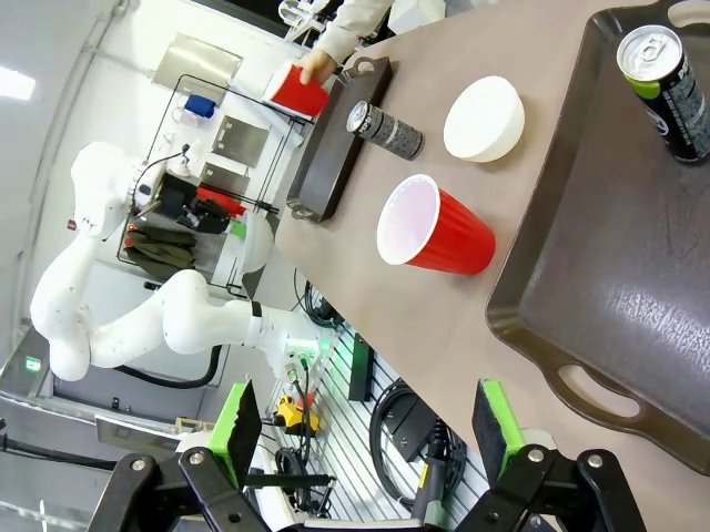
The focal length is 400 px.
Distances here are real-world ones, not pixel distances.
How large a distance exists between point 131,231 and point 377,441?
12.715ft

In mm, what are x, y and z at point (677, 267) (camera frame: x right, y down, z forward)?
(256, -5, 248)

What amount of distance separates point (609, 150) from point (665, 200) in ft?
0.273

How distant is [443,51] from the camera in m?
0.624

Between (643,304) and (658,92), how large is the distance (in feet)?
0.551

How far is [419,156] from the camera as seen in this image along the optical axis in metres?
0.607

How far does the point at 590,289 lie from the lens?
1.040ft

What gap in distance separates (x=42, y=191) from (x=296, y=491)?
408.8cm

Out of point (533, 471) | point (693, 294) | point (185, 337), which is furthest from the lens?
point (185, 337)

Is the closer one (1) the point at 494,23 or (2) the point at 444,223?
(2) the point at 444,223

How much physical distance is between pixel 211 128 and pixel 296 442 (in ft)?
11.630

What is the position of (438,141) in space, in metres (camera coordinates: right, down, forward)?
(0.124, -0.199, 0.571)

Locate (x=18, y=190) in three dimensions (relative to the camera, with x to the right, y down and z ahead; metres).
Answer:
(-3.252, -0.814, 2.830)

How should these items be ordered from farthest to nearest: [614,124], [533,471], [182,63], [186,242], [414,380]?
1. [186,242]
2. [182,63]
3. [414,380]
4. [614,124]
5. [533,471]

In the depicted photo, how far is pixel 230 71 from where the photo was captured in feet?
11.562

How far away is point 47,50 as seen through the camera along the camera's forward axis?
241.8 cm

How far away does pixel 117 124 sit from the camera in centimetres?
333.3

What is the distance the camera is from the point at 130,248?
12.294 feet

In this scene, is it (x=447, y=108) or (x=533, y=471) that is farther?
(x=447, y=108)

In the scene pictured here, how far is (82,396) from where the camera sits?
389.8 centimetres

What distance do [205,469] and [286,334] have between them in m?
0.915

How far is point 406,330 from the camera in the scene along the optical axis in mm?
522

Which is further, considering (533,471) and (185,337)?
(185,337)
